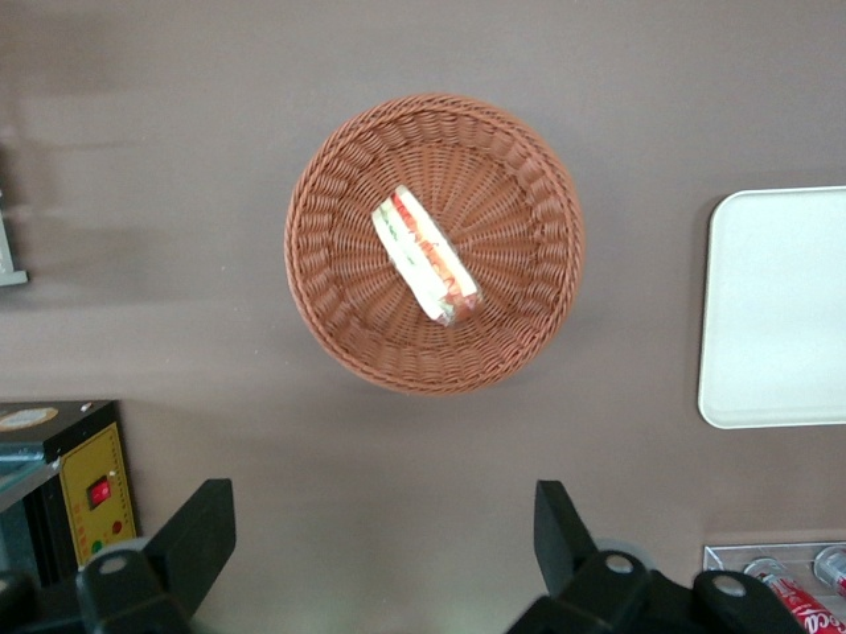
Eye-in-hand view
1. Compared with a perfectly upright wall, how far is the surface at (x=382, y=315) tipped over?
About 87°
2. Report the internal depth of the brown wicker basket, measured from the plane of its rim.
About 4.7 centimetres
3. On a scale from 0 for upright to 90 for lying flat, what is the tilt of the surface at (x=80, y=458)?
About 2°
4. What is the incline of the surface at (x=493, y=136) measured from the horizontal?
About 64°
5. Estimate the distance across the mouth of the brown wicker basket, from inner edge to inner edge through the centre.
About 27.5 centimetres
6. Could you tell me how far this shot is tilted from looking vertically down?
About 11°
